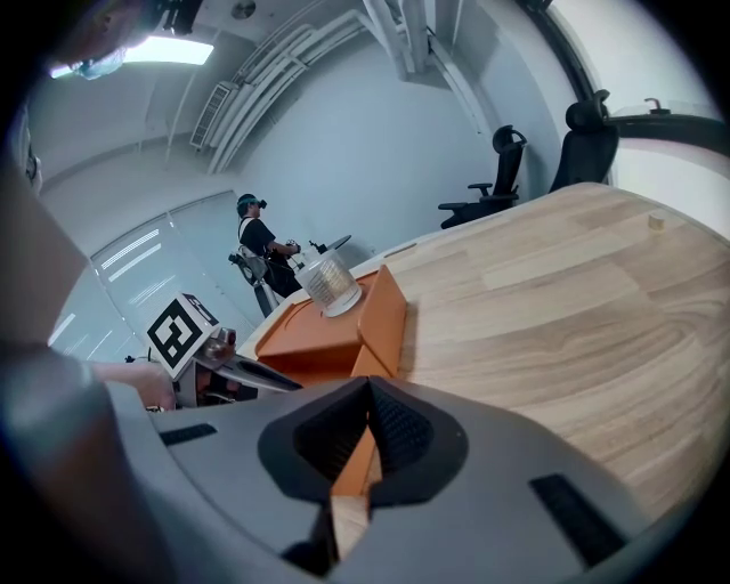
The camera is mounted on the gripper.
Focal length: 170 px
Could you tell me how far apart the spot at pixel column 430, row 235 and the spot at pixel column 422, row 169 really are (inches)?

62.3in.

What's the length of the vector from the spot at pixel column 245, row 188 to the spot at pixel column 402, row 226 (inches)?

100.7in.

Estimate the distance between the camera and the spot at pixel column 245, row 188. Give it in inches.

86.9in.

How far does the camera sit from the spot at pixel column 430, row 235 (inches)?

20.6in.

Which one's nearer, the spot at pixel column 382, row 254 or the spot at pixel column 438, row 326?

The spot at pixel column 438, row 326.

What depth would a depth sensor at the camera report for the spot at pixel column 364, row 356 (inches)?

6.1in.

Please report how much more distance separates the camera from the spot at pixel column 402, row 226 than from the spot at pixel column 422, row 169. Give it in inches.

17.7in.

